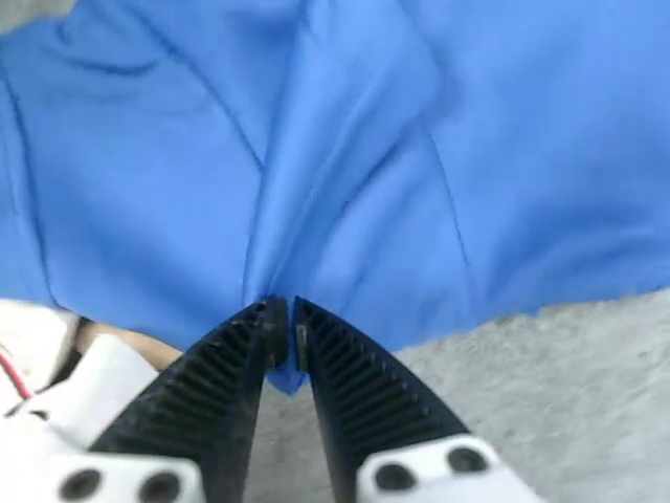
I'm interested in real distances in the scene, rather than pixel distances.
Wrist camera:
Between the spot at (235, 364) and the spot at (539, 442), how far is it?

about 16.8 cm

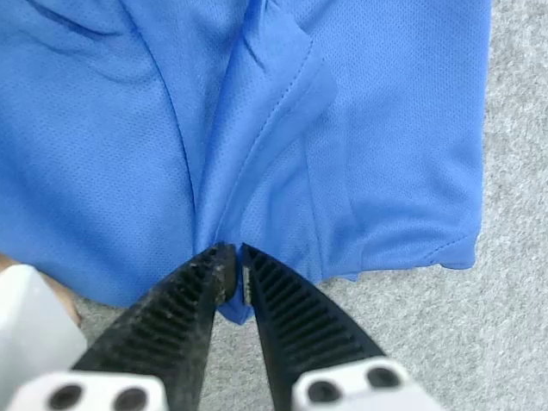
Between the spot at (345, 202) and the spot at (339, 217), how far is it?

about 0.7 cm

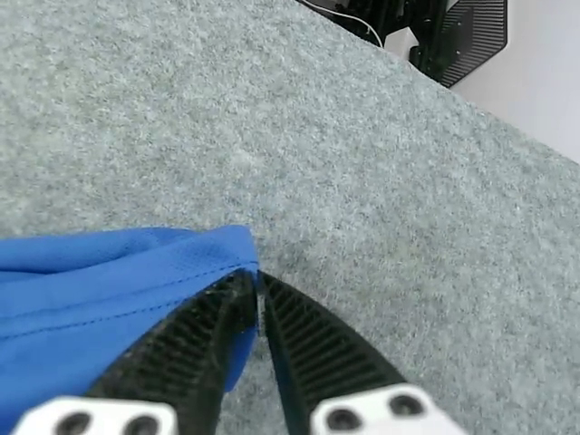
Between the spot at (79, 152) and the spot at (507, 397), how far is it?

about 25.8 cm

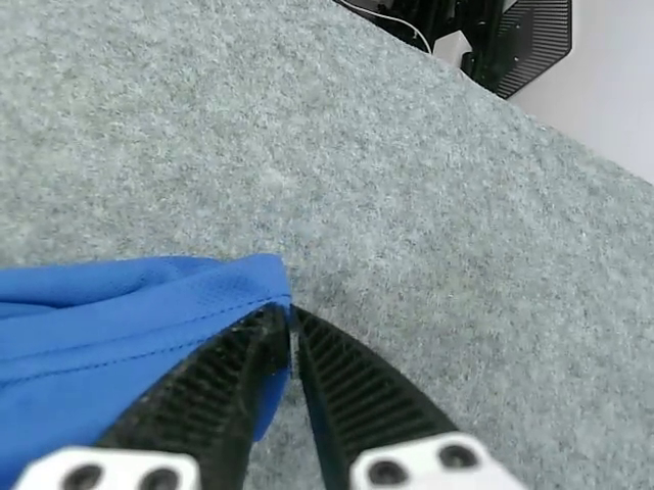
Between the spot at (41, 188) and the spot at (155, 99), how far is it?

about 6.3 cm

